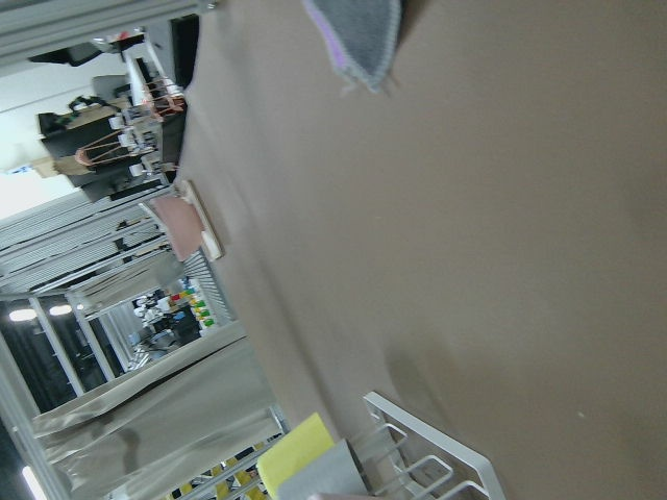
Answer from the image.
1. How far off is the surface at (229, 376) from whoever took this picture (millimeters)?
2161 mm
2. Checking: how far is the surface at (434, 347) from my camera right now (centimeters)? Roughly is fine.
40 cm
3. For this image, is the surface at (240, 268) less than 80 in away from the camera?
yes
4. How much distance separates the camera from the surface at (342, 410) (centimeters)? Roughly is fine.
81 cm
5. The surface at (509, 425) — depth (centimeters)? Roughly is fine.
34 cm
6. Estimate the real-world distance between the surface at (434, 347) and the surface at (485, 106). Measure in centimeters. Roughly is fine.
22 cm
